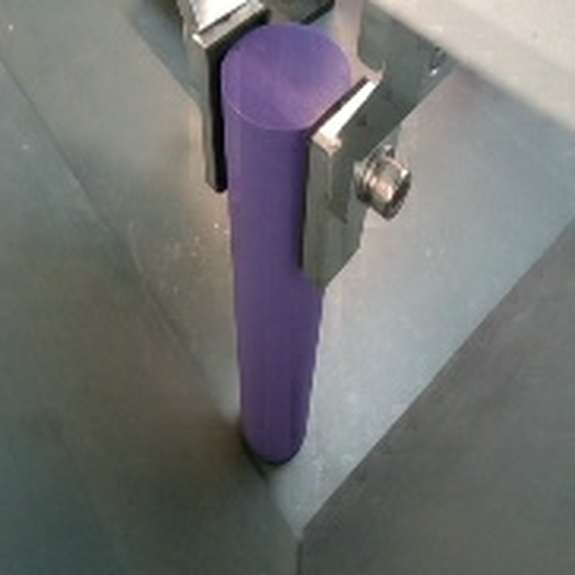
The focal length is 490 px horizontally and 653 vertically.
Give the depth of pixel (x=475, y=526) relative to the camera. Report lengths in cm. Tell me briefly.
It's roughly 17.4 centimeters from the lens.

Give the depth of pixel (x=510, y=80) relative to the camera. Report lengths in cm. Tell me briefly.
It's roughly 7.1 centimeters from the lens.

How far into the scene is pixel (x=30, y=548), counting from the camera? Report lengths in cm. Tell me briefly.
Roughly 12.9 centimeters.

what depth is pixel (x=573, y=570) at
Report lengths in cm. Tell me briefly.
Approximately 14.7 centimeters.

i need the depth for pixel (x=295, y=557)
Report lengths in cm. Tell me briefly.
Maybe 20.5 centimeters.

